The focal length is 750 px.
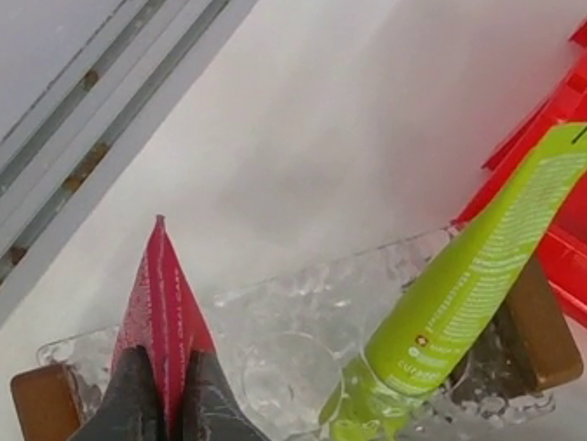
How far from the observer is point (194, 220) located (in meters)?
0.346

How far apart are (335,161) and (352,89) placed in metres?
0.040

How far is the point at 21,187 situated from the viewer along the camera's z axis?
1.215 feet

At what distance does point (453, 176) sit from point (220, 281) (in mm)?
126

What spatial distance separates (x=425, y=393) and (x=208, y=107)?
17.4 centimetres

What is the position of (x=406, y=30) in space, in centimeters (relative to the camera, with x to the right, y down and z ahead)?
(5.6, -9.6, 40.3)

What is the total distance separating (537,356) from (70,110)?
0.850 ft

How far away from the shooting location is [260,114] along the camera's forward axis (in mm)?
371

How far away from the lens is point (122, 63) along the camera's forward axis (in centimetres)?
40.1

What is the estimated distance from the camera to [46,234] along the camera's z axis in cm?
34.7

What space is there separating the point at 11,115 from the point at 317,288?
0.609 feet

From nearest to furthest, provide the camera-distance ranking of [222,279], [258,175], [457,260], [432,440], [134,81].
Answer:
[457,260]
[432,440]
[222,279]
[258,175]
[134,81]

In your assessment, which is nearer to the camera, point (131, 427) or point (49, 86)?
point (131, 427)

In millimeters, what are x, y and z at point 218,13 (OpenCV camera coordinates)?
(-41, -109, 402)

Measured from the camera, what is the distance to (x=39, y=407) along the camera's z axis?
228 mm

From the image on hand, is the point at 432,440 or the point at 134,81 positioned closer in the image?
the point at 432,440

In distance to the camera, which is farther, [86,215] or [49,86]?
[49,86]

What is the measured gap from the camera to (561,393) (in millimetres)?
349

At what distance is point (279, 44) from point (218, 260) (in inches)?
4.67

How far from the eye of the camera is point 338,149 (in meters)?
0.372

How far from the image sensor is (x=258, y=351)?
0.316 m

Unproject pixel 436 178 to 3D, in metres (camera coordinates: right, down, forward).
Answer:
(0.067, -0.019, 0.376)

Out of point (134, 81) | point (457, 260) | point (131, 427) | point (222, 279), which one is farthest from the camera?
point (134, 81)
